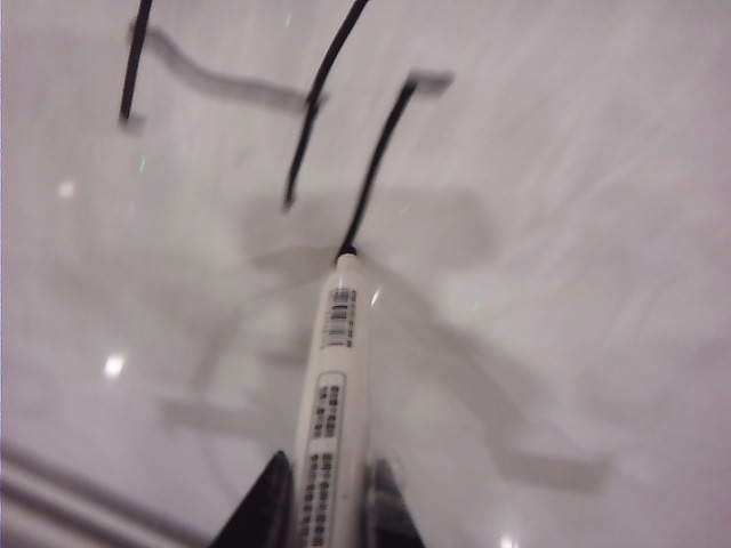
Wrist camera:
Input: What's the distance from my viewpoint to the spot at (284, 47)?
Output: 14.6 cm
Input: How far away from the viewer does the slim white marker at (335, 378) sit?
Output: 11.4 cm
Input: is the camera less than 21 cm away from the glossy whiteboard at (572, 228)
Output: Yes
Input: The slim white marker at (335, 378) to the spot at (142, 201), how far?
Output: 11.1 cm
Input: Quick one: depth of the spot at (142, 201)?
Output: 18.3 cm
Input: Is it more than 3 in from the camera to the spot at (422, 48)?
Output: Yes
